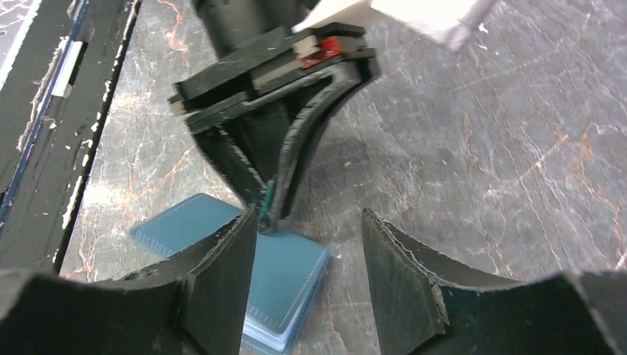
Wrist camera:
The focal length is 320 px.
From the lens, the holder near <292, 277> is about 19.2cm away.
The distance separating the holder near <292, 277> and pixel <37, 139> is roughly 28.2cm.
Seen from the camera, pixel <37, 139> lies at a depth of 29.5cm.
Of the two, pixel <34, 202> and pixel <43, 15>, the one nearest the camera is pixel <34, 202>.
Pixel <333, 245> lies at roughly 23.3cm from the camera.
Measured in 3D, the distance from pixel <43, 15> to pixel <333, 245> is 40.7cm.
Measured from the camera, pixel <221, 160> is 18.8cm away.
